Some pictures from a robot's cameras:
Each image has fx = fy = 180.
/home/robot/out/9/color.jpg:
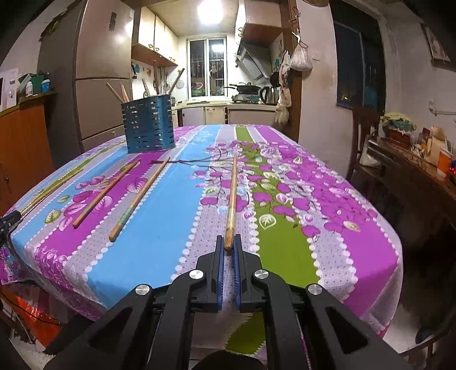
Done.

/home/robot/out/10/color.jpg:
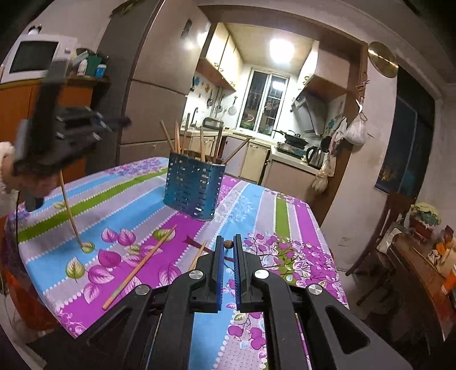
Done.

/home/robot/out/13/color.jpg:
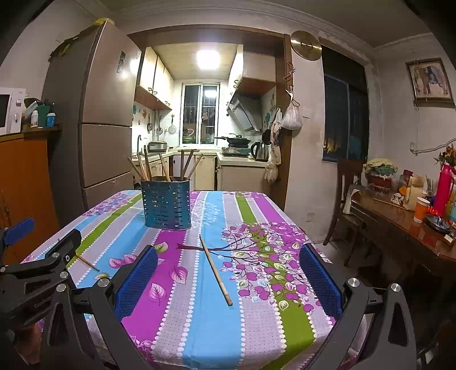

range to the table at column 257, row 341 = 17.0 cm
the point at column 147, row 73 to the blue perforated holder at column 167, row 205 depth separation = 120.5 cm
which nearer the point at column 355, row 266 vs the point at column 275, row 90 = the point at column 355, row 266
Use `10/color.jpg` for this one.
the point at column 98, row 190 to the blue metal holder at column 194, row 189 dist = 29.4 cm
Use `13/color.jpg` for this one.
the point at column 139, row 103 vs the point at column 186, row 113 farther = the point at column 186, row 113
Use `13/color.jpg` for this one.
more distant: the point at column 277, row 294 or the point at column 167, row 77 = the point at column 167, row 77
